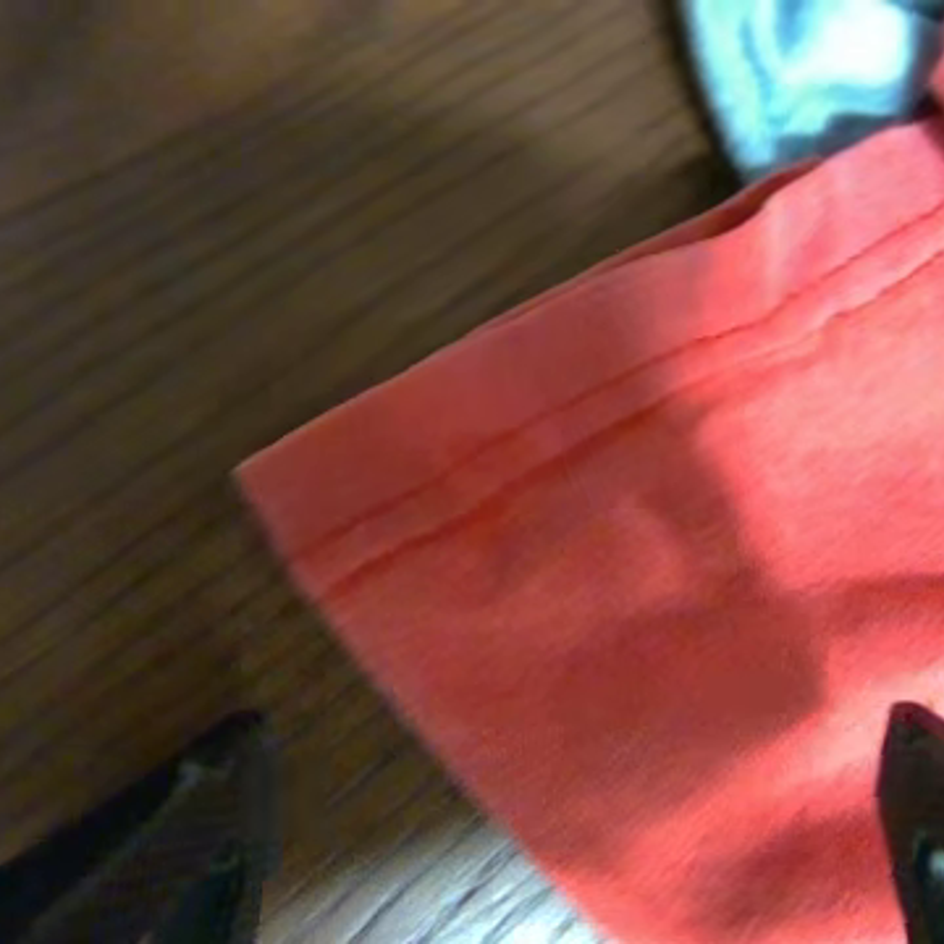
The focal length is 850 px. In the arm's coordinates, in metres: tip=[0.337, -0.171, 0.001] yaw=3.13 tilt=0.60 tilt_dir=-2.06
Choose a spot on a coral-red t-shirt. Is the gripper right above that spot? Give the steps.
Coral-red t-shirt: at (866, 525)
Where the gripper would land: (540, 757)
Offset right in the image: about 0.044 m
Offset up in the image: about 0.030 m
Image right, in the arm's axes = (cos(yaw), sin(yaw)) = (cos(3.13), sin(3.13)) = (-1.000, 0.012)
Image up, in the arm's axes = (-sin(yaw), cos(yaw)) = (-0.012, -1.000)
Move = offset right * image right + offset up * image up = 0.044 * (-1.000, 0.012) + 0.030 * (-0.012, -1.000) = (-0.044, -0.029) m
Goal = tip + move = (0.337, -0.171) + (-0.044, -0.029) = (0.293, -0.200) m
Distance to move = sqrt((-0.044)^2 + (-0.029)^2) = 0.053 m
Lined up (within 0.02 m)? 0.053 >= 0.02, so no
